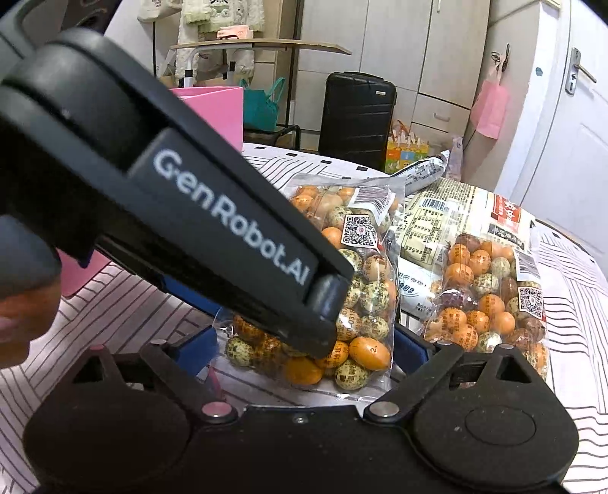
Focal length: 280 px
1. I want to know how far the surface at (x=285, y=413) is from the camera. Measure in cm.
5.8 centimeters
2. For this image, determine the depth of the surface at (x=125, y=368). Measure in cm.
7.3 centimeters
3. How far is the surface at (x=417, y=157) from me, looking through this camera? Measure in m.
1.485 meters
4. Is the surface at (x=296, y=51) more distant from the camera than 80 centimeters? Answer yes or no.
yes
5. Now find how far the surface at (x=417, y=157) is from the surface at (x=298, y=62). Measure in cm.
89.0 centimeters
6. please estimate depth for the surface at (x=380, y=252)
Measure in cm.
14.2 centimeters
